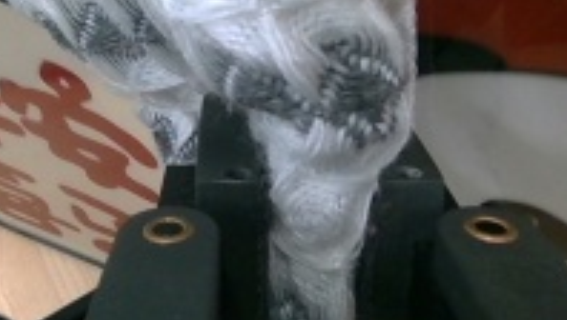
[request] How much more distant than point (430, 27) is point (15, 172)? Roughly is fine. Say it as you would aloud.
[reply] twelve centimetres
[request] In this picture, how far from the camera is point (342, 92)? Roughly is fine. Say it as you would aloud.
[reply] seven centimetres
[request] Is the gap between the camera and point (241, 161) smaller than 10 centimetres? Yes or no?
[reply] yes
